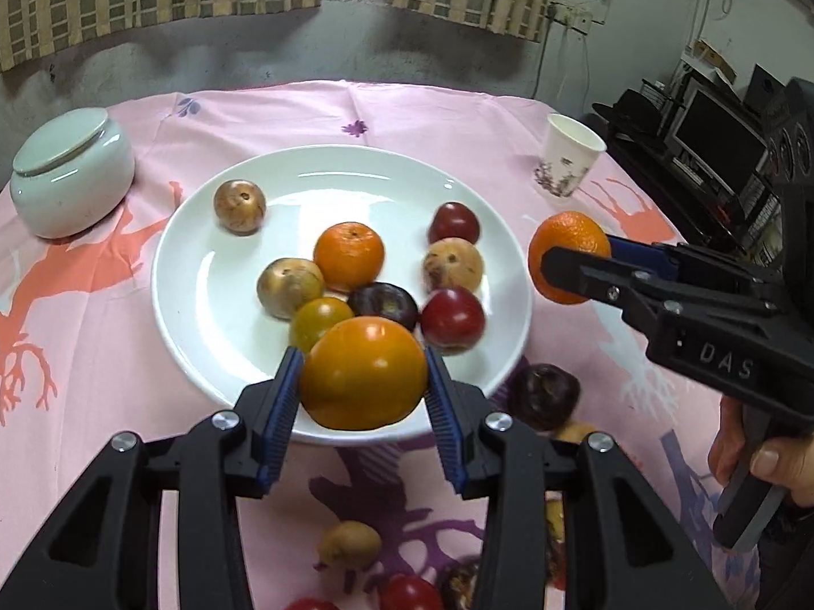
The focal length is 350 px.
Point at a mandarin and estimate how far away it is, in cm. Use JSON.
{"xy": [350, 254], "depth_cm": 21.2}
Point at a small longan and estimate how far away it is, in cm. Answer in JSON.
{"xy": [350, 544], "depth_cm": 11.8}
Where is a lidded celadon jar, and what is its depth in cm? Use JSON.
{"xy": [71, 180], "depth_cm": 21.1}
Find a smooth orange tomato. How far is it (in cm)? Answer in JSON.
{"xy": [364, 371], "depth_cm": 9.5}
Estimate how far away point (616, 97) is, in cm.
104.0
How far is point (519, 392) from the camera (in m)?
0.18
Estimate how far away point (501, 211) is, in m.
0.32
